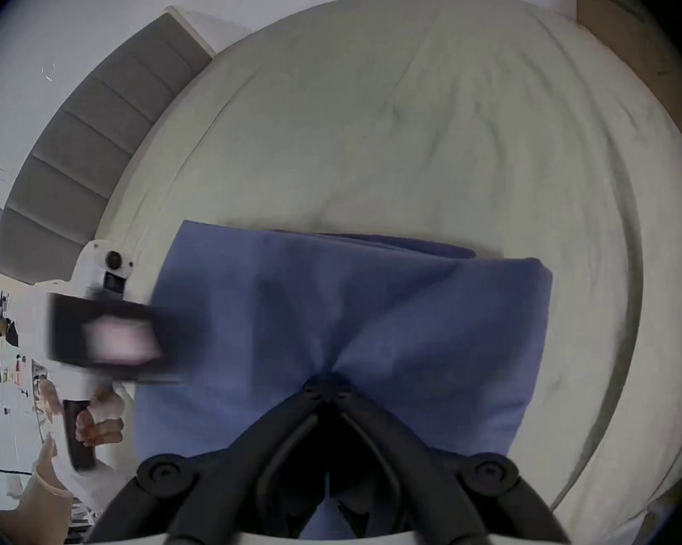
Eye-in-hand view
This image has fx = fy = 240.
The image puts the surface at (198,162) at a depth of 24 centimeters.
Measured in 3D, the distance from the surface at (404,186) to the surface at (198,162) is 26 centimeters.
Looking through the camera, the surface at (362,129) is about 17 centimeters away.
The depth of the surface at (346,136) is 17 centimeters.
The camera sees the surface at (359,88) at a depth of 19 centimeters.
